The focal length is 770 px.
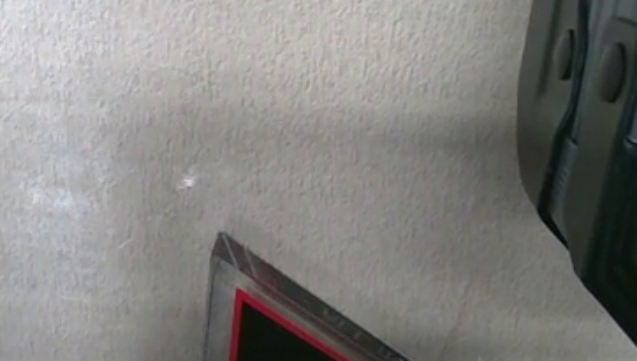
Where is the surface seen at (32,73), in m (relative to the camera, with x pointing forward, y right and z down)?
(0.125, -0.045, -0.017)

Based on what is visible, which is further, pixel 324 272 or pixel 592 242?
pixel 324 272

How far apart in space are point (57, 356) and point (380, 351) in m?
0.062

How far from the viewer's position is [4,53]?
0.124 meters

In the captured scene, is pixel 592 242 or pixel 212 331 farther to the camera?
pixel 212 331

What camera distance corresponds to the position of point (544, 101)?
3.91 inches

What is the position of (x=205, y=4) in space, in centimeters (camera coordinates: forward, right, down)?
(12.1, -1.7, -2.7)

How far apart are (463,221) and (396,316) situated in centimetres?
2.2

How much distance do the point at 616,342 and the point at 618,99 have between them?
0.081 m

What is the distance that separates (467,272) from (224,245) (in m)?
0.044

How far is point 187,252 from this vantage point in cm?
13.6

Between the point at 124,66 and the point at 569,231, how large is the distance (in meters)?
0.075

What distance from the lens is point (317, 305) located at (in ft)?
0.450

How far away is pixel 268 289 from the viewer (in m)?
0.135

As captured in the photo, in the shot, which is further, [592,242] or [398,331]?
[398,331]

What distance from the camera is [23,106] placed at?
0.127m

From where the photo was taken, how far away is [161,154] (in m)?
0.130

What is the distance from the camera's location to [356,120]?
0.417 ft

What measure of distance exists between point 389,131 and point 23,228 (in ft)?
0.216

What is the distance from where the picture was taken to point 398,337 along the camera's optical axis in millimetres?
141

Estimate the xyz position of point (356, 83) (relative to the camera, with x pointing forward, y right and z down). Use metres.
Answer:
(0.125, 0.006, -0.015)
